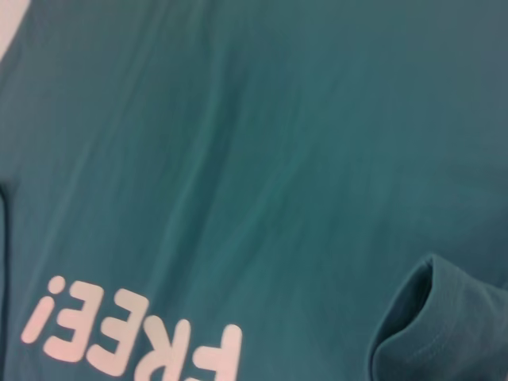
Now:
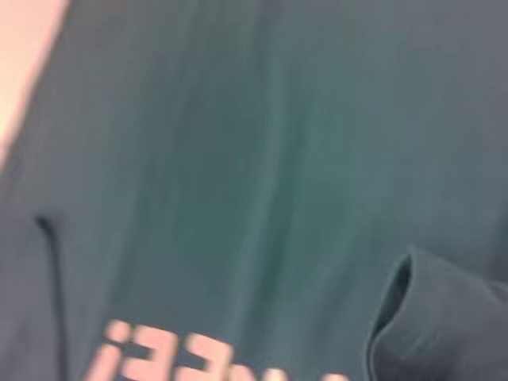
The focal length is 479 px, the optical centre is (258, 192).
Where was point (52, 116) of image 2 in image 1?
[14, 86]
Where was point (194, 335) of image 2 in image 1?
[118, 289]
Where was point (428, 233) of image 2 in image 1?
[324, 206]
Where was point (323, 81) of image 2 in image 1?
[255, 63]
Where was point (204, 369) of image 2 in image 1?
[124, 319]
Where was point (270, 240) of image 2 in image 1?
[192, 208]
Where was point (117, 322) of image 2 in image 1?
[53, 276]
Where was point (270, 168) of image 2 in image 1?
[199, 143]
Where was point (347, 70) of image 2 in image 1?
[277, 54]
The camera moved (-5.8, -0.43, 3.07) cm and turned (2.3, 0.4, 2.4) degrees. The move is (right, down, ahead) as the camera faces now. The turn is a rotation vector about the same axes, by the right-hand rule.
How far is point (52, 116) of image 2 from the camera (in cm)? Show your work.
In image 1: (14, 86)
Lens distortion: small
Corrected for the turn = (14, 86) rotated by (-2.3, -0.4, -2.4) degrees = (8, 116)
Shift in x = 8 − 52 = -44 px
Pixels from centre = 8 − 258 = -250 px
Depth = (focal length × move right − pixels from centre × move ahead) ÷ shift = (479 × (-5.8) − (-250) × 3.07) ÷ (-44) = (-2778.2 − (-767.5)) ÷ (-44) = -2010.7 ÷ (-44) = 45.7 cm
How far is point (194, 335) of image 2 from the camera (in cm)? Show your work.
In image 1: (118, 289)
Lens distortion: small
Corrected for the turn = (118, 289) rotated by (-2.3, -0.4, -2.4) degrees = (118, 315)
Shift in x = 118 − 194 = -76 px
Pixels from centre = 118 − 258 = -140 px
Depth = (focal length × move right − pixels from centre × move ahead) ÷ shift = (479 × (-5.8) − (-140) × 3.07) ÷ (-76) = (-2778.2 − (-429.8)) ÷ (-76) = -2348.4 ÷ (-76) = 30.9 cm
